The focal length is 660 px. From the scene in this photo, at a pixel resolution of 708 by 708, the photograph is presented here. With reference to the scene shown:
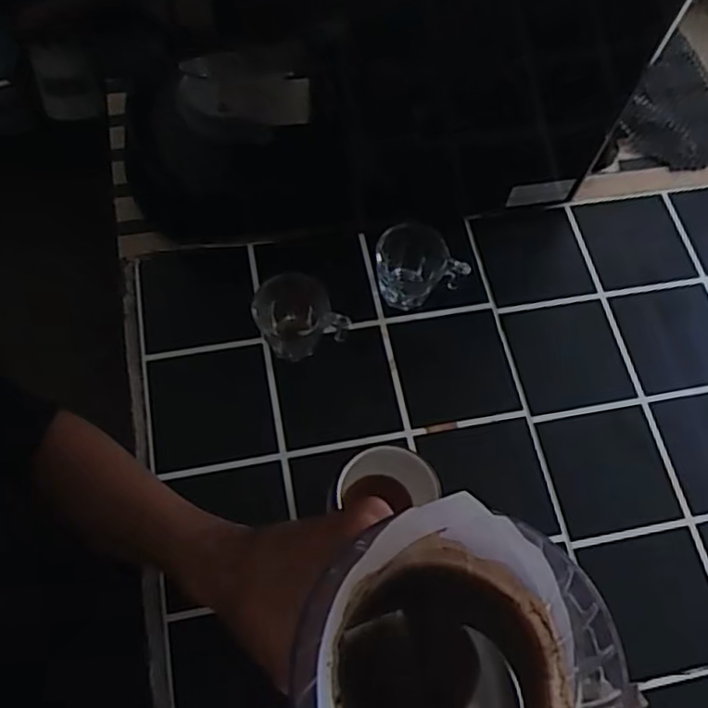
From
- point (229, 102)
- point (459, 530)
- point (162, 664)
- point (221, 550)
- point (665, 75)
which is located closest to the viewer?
point (459, 530)

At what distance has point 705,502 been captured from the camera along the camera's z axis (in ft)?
1.68

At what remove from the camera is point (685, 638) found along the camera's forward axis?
47.4 cm

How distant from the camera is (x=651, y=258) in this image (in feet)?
1.95

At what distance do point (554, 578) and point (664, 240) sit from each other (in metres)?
0.45

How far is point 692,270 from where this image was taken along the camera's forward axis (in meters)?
0.59

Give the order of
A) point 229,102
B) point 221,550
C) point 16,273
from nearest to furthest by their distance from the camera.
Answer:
point 221,550, point 229,102, point 16,273

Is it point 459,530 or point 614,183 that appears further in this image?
point 614,183

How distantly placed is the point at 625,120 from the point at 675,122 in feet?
0.17

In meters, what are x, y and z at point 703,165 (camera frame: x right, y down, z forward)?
(0.345, -0.186, 0.648)

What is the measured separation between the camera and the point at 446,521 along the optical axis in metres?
0.25

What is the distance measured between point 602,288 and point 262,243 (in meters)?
0.30

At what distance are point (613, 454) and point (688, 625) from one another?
131 mm

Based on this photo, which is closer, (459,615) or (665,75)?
(459,615)

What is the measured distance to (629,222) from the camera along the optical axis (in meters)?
0.61

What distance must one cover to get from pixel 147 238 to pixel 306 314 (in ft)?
0.52

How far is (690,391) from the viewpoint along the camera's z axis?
54.9 cm

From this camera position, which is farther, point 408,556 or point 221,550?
point 221,550

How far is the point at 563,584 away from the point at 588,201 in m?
0.46

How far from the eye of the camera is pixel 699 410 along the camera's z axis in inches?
21.38

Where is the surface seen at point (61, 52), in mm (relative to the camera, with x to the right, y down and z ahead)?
(-557, -575, 1250)

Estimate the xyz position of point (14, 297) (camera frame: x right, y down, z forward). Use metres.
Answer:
(-0.750, -0.126, 1.449)

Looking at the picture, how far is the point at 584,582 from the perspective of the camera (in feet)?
0.80
